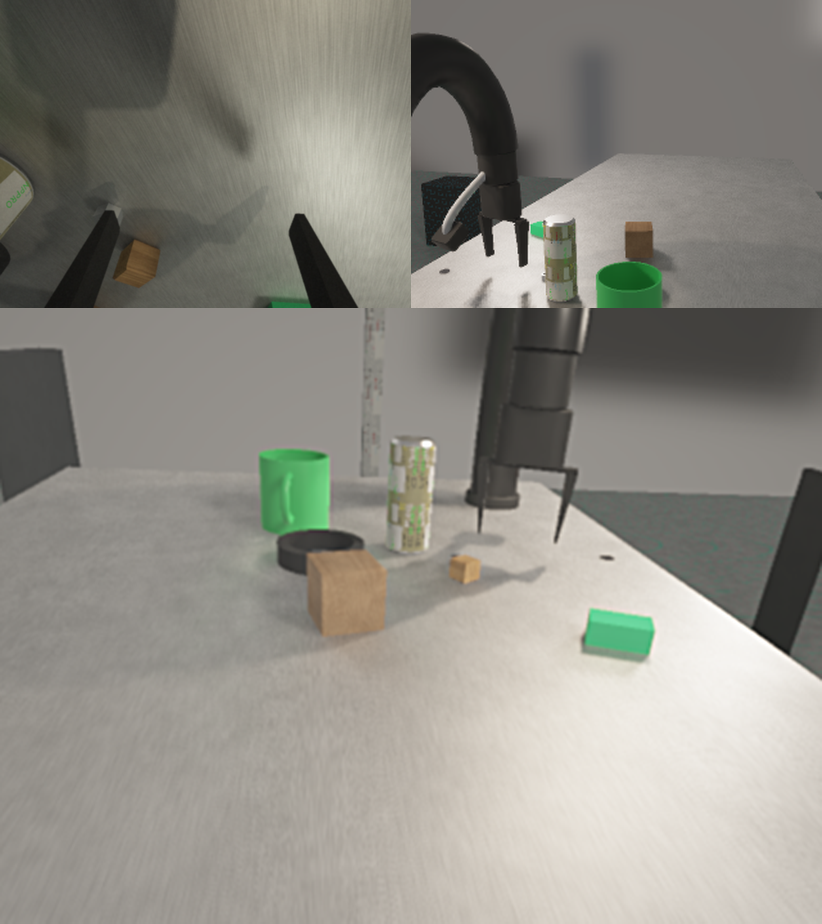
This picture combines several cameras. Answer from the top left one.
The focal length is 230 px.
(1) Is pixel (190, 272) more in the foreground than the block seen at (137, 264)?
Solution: no
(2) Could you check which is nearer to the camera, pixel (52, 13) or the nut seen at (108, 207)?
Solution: Going with pixel (52, 13).
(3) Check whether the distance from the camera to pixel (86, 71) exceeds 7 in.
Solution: no
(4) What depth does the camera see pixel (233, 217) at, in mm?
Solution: I'd estimate 163 mm.
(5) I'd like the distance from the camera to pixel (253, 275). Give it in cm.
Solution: 21.4 cm.
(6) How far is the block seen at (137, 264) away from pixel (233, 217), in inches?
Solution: Approximately 3.1 in.
